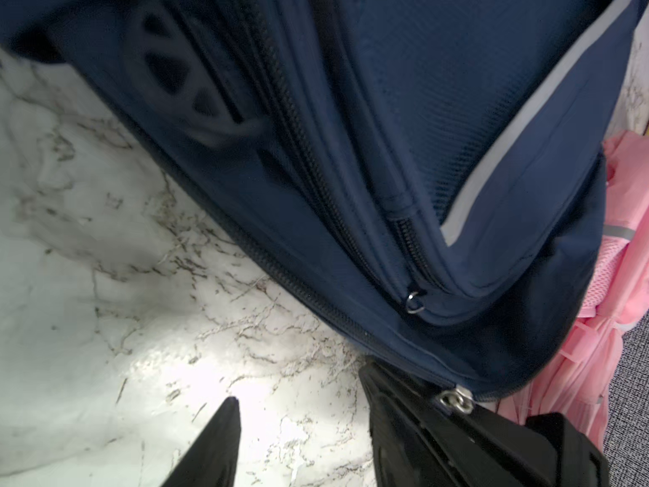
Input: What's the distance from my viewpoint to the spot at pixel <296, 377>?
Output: 0.154m
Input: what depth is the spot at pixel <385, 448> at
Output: 0.083m
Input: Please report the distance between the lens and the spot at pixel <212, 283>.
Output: 0.114m
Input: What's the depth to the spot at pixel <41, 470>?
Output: 0.089m
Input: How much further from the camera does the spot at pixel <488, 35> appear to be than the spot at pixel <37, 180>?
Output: 0.047m
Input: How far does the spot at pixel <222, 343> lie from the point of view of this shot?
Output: 0.122m
